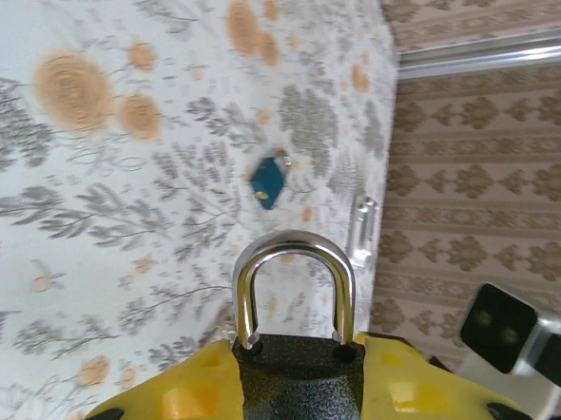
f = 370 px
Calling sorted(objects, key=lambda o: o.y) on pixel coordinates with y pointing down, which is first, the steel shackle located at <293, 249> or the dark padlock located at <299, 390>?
the steel shackle

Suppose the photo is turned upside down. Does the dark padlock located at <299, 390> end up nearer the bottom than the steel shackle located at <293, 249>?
no

